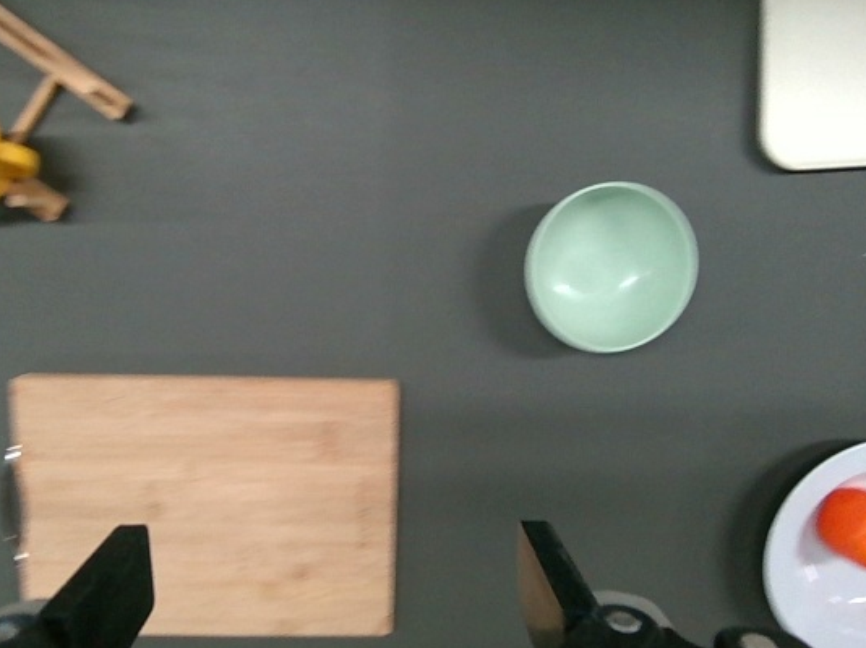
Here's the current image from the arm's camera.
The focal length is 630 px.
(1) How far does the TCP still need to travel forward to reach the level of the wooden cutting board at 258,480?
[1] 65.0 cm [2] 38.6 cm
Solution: [2]
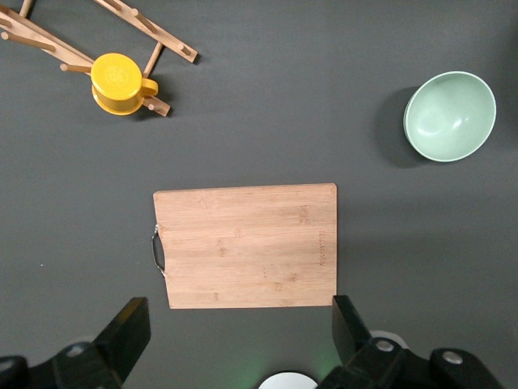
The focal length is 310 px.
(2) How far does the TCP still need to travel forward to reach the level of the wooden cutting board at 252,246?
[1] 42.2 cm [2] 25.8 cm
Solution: [1]
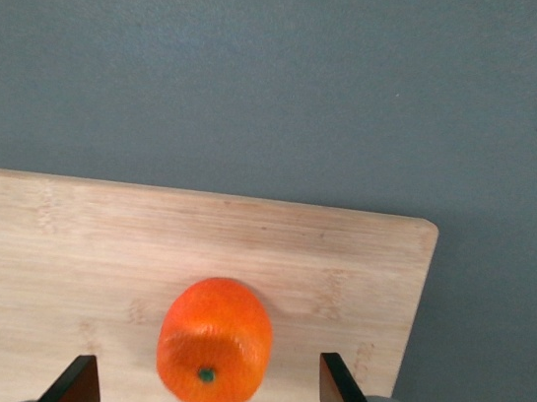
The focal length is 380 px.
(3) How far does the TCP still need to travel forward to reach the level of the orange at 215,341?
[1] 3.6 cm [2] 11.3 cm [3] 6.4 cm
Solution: [1]
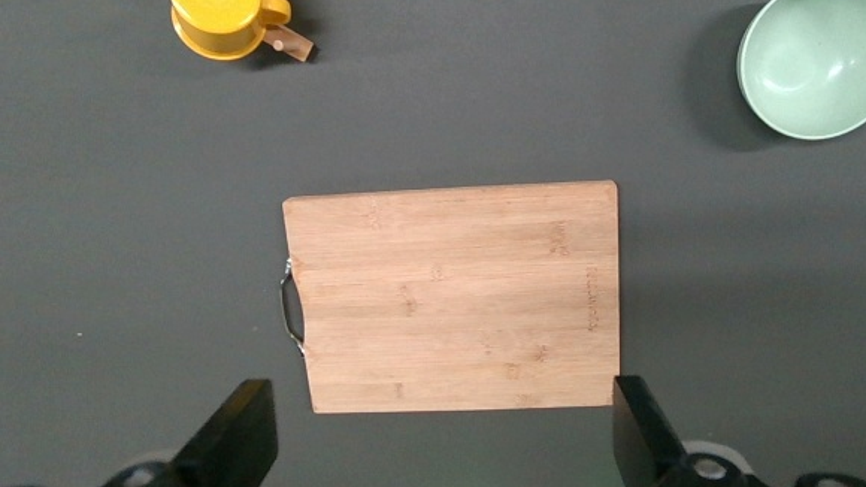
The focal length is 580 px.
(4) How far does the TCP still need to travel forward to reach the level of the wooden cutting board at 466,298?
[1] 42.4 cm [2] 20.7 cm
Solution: [1]
